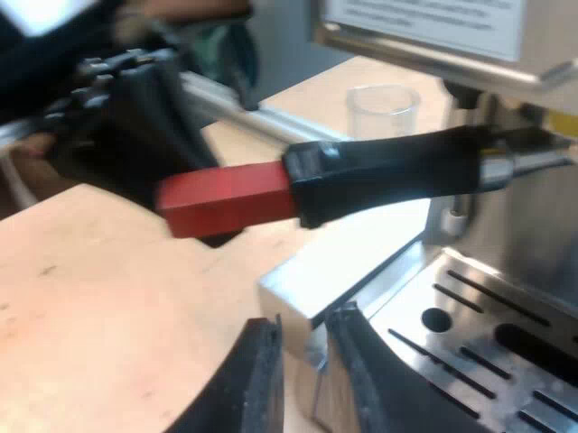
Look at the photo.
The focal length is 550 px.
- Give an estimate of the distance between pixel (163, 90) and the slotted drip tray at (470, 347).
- Around 210 mm
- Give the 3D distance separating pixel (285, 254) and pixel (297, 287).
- Around 105 mm
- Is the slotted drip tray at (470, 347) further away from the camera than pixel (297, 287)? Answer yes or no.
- No
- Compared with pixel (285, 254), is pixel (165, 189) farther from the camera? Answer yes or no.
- No
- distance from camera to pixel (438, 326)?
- Around 318 mm
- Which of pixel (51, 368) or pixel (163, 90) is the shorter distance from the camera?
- Pixel (163, 90)
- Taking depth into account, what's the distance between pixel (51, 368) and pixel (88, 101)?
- Around 256 mm
